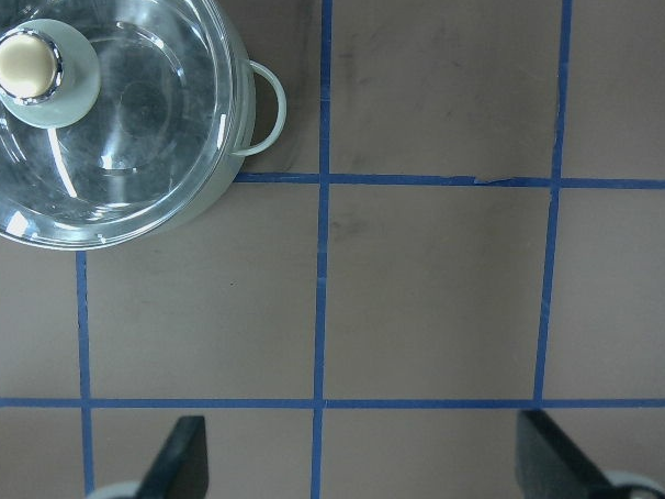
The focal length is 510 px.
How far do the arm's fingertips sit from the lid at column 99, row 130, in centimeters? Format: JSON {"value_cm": 36.5}
